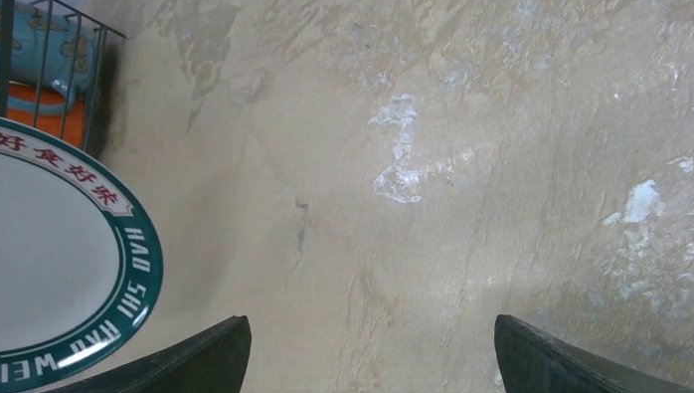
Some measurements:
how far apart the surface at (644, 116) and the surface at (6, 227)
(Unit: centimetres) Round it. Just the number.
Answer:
33
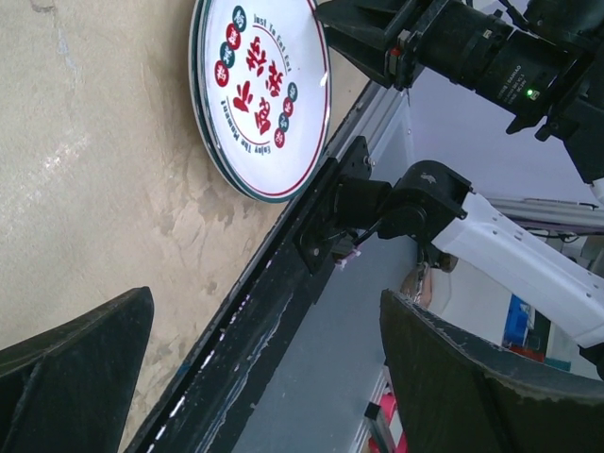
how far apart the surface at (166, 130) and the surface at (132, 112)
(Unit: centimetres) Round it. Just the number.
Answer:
3
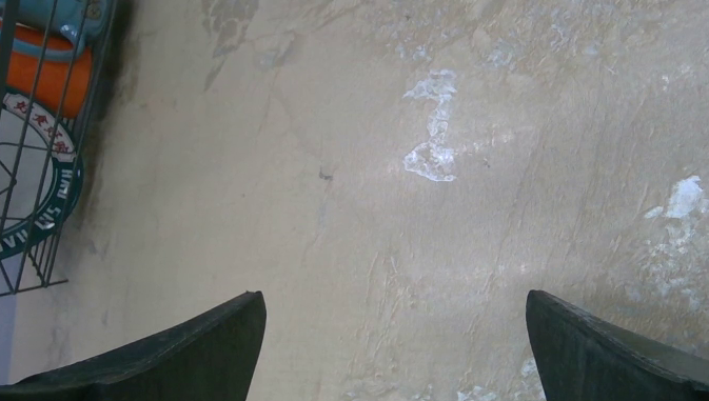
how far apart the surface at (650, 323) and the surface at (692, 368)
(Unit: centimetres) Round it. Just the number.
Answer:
10
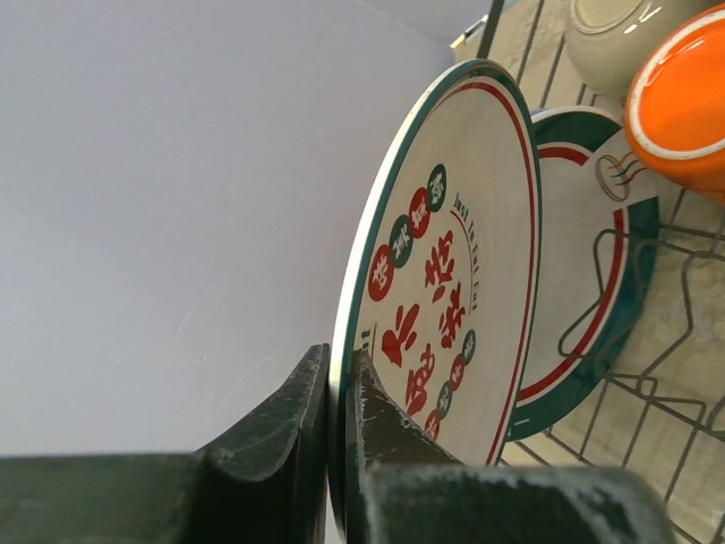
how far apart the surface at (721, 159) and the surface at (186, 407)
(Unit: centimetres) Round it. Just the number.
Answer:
38
